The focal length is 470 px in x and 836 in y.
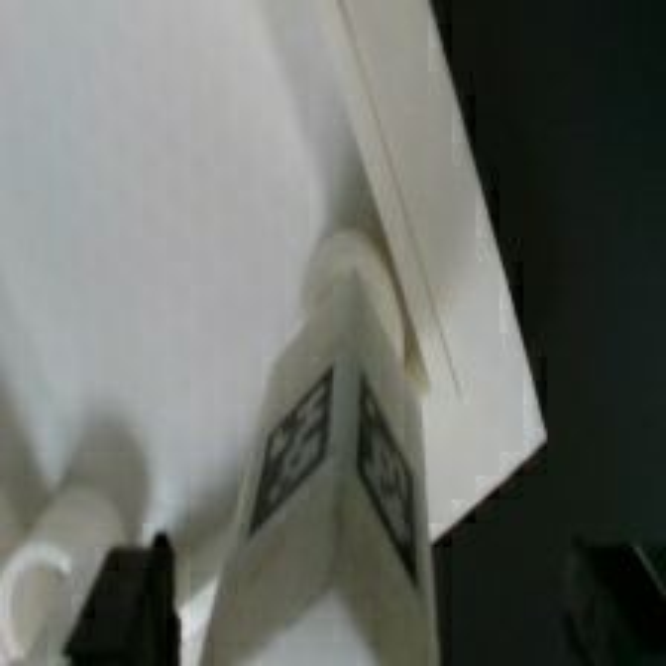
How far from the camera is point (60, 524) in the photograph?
154mm

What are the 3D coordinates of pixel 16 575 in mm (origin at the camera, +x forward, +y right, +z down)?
(164, -112, 49)

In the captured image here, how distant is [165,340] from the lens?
171 millimetres

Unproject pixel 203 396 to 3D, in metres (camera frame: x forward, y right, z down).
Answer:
(0.174, -0.050, 0.014)

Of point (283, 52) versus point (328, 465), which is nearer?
point (328, 465)

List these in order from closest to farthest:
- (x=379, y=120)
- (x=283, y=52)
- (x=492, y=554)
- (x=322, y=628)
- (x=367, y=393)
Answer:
(x=322, y=628)
(x=367, y=393)
(x=379, y=120)
(x=283, y=52)
(x=492, y=554)

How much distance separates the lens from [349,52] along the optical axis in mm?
130

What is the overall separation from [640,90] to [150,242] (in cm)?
17.0

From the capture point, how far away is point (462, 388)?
0.146m

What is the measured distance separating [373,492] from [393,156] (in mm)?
66

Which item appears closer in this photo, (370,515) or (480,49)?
(370,515)

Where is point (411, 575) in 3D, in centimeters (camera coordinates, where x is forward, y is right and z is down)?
(9.1, 1.4, 2.7)

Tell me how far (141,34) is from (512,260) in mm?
134

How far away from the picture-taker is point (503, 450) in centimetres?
14.9

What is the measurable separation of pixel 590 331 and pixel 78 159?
0.602ft

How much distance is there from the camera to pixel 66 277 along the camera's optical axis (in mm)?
167

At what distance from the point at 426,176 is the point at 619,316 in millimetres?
87

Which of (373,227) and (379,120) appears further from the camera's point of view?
(373,227)

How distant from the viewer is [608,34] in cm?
15.6

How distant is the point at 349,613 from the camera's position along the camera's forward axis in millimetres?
71

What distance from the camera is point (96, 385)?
0.173m

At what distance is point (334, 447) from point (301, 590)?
0.062ft

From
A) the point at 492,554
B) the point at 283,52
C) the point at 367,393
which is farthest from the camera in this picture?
the point at 492,554
